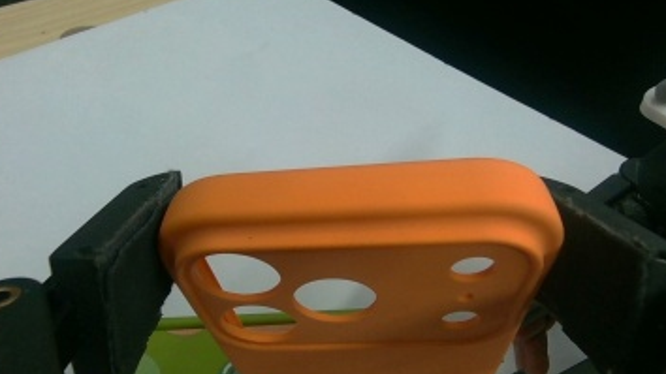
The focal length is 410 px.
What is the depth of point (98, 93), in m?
0.297
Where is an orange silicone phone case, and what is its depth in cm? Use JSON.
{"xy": [433, 230], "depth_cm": 6.8}
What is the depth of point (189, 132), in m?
0.293
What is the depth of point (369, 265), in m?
0.073
